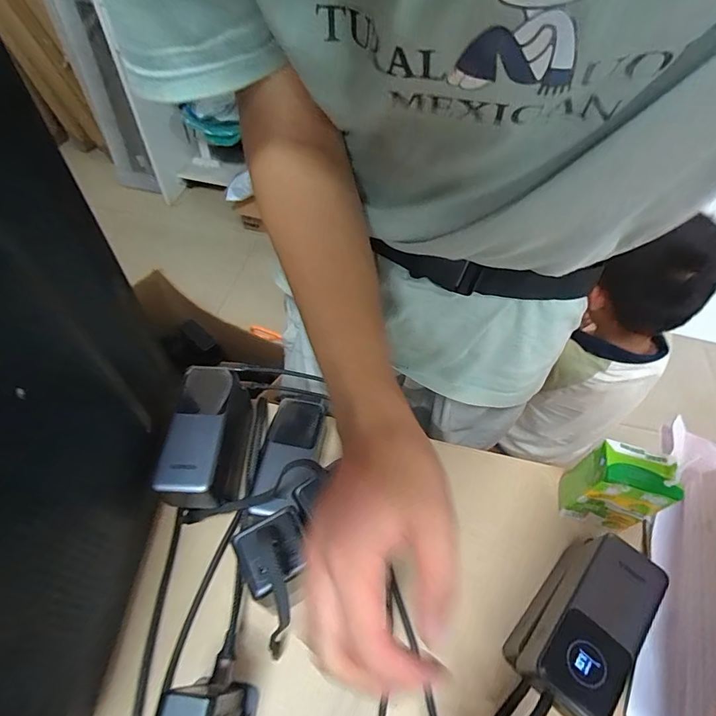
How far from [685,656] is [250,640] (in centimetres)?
38.2

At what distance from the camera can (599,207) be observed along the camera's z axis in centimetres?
24.3

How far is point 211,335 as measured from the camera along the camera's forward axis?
1320 millimetres

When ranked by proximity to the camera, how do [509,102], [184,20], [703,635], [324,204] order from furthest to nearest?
1. [703,635]
2. [324,204]
3. [184,20]
4. [509,102]

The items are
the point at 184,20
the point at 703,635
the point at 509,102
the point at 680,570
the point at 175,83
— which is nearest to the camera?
the point at 509,102

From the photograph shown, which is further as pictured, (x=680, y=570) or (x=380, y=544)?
(x=680, y=570)

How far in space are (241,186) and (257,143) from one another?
146.8 centimetres

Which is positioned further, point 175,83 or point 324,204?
point 324,204

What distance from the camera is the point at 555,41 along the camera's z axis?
0.17 m

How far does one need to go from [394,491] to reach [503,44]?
209 mm

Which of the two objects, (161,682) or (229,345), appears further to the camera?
(229,345)

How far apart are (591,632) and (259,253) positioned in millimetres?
1717

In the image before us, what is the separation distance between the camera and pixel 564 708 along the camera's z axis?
11.97 inches

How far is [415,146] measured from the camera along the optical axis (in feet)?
0.93

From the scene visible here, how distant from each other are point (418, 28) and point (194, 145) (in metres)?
2.00

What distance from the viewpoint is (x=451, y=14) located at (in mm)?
171

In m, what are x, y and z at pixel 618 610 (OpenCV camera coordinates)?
(0.197, 0.191, 0.324)

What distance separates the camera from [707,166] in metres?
0.22

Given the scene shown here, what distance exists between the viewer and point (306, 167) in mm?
296

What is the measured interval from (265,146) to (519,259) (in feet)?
0.65

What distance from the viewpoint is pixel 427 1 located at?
16.9cm

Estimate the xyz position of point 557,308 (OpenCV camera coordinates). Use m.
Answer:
(0.190, -0.047, 0.407)

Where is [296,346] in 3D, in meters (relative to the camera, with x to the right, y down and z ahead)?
(-0.076, -0.014, 0.527)
